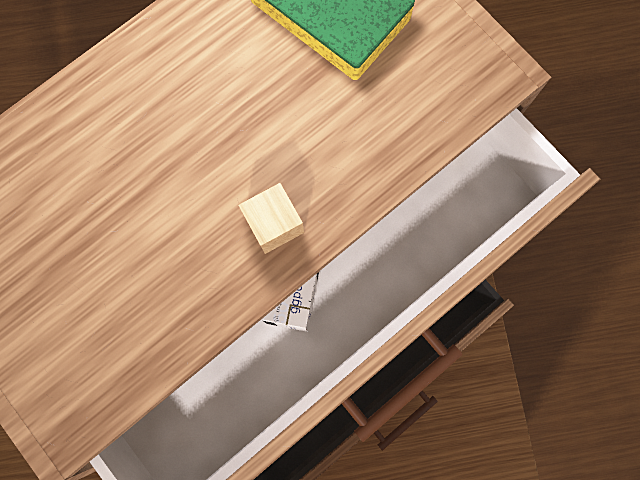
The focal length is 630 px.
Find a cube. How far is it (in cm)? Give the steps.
Position in the image: (272, 218)
Endpoints: (259, 194), (285, 241)
Span in the image = √((285 - 259)² + (241 - 194)²) = 54 px
Actual span ≈ 3.8 cm
Distance = focal length × actual span / span in the image = 630 × 3.8 / 54 = 44.3 cm
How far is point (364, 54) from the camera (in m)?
0.46
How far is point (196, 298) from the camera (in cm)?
45.4
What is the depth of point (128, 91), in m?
0.48
